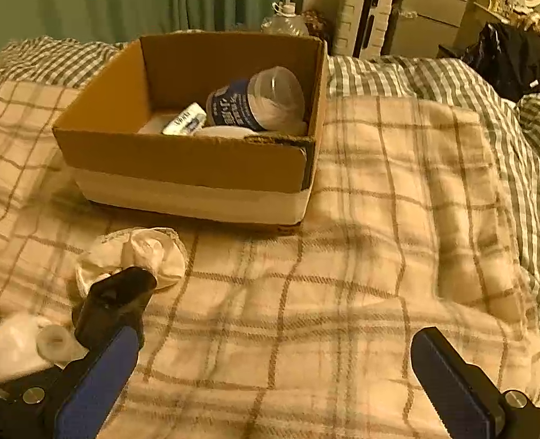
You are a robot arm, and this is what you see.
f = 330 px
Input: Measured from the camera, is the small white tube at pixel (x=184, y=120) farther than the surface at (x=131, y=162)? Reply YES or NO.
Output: YES.
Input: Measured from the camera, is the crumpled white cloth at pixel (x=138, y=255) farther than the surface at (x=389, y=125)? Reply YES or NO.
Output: NO.
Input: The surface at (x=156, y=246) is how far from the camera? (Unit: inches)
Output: 10.3
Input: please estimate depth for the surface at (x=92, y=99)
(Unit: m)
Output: 0.269
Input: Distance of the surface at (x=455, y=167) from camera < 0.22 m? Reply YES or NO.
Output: NO.
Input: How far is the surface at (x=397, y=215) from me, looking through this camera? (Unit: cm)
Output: 29.5
